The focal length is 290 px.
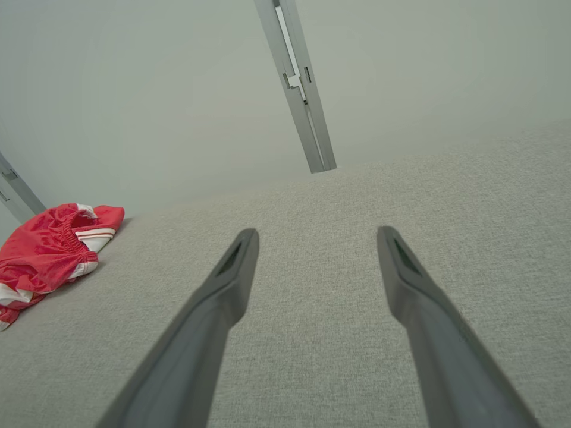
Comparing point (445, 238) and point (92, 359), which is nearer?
point (445, 238)

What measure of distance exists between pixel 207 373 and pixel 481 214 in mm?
294

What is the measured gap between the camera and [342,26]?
61.7 centimetres

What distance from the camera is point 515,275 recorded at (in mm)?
208

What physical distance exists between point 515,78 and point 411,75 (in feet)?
0.740

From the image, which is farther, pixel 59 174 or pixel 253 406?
pixel 59 174

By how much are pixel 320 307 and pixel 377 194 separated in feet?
0.572

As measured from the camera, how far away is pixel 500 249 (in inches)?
9.13

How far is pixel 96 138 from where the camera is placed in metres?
0.887

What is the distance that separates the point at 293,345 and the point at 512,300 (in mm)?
163

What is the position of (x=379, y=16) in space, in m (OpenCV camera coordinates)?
(0.198, -0.415, 0.594)

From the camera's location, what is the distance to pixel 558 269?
0.200 metres

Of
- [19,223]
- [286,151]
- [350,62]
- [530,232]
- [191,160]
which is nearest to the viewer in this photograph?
[530,232]

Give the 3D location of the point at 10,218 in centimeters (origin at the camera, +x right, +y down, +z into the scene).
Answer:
(-86.0, 1.4, 94.5)

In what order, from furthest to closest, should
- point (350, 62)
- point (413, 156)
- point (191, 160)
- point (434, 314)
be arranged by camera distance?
1. point (191, 160)
2. point (350, 62)
3. point (413, 156)
4. point (434, 314)

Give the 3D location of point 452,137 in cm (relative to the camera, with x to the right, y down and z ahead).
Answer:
(41.2, -19.0, 69.2)

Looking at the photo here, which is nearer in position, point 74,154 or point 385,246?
point 385,246

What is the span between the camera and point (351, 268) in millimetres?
269

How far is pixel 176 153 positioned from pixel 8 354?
61.9 cm

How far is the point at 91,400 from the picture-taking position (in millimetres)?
254

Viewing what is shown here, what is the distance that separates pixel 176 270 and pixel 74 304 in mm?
144

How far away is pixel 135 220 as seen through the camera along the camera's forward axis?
0.583 meters

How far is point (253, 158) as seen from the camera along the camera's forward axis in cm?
82.8
